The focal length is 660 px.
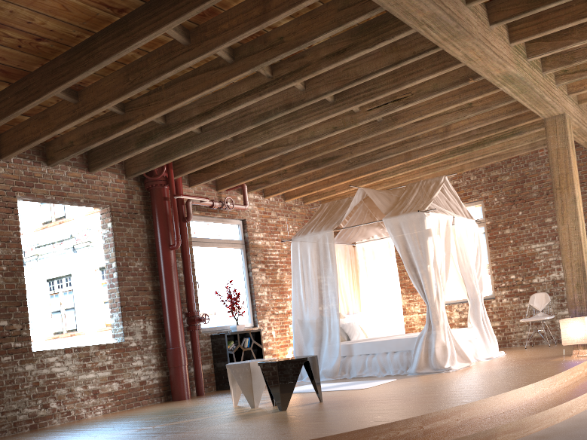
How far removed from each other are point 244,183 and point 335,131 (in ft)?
8.08

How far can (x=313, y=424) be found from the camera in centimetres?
517

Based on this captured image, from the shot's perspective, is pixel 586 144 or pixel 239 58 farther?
pixel 586 144

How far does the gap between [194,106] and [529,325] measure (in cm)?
686

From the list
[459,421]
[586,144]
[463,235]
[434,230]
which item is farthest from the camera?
[586,144]

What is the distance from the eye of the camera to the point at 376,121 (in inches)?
358

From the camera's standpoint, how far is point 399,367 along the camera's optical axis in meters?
8.61

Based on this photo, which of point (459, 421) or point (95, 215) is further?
point (95, 215)

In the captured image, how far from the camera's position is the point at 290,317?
11663 millimetres

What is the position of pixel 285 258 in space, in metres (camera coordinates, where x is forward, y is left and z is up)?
(11.89, 0.13, -0.68)

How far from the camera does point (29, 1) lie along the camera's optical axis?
18.0 ft

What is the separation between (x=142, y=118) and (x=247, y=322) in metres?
4.48

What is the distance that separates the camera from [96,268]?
25.9 m

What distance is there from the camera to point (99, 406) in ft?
27.1

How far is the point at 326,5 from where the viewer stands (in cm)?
609

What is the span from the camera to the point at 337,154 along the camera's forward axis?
10151mm

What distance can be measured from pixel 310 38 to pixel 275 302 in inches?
239

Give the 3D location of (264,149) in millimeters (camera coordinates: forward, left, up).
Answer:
(9466, 393, 963)

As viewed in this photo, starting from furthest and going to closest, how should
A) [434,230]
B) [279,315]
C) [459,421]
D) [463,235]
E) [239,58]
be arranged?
[279,315] > [463,235] > [434,230] > [239,58] > [459,421]

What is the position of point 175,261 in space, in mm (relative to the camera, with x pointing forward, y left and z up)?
(9341, 1627, -587)

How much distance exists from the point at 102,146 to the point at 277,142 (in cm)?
227

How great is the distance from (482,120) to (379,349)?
3.53 m

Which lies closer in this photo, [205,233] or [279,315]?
[205,233]
